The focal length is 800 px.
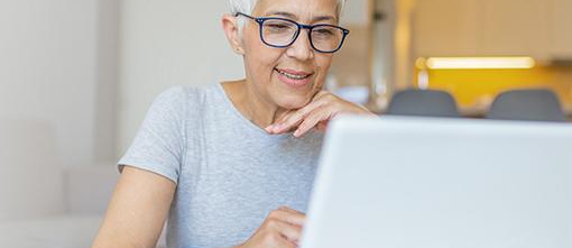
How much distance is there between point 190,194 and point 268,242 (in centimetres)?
52

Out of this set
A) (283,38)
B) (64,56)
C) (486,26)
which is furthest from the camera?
(486,26)

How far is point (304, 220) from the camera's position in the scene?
2.65 ft

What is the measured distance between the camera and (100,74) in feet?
12.8

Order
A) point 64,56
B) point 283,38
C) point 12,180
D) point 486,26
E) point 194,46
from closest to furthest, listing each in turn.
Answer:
point 283,38
point 12,180
point 64,56
point 194,46
point 486,26

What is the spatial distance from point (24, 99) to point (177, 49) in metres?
1.60

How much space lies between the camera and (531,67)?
287 inches

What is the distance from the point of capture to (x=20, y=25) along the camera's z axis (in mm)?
2388

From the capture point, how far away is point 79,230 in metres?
2.40

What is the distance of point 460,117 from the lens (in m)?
4.10

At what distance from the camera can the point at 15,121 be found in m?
2.37

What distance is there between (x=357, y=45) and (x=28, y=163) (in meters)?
3.03

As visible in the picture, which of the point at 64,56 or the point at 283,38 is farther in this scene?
the point at 64,56

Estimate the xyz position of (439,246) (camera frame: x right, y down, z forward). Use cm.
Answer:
(13, 10, 65)

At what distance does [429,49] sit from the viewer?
7084mm

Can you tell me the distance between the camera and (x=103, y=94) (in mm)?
3939

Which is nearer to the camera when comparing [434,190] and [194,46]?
[434,190]

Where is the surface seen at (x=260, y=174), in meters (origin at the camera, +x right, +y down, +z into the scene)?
(-0.04, 0.09, 1.35)

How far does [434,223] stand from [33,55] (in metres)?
2.15

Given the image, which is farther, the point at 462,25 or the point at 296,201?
the point at 462,25

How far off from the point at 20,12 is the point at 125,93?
1.76 metres

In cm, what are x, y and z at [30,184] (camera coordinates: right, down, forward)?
(-80, 19, 251)

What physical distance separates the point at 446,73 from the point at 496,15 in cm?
73
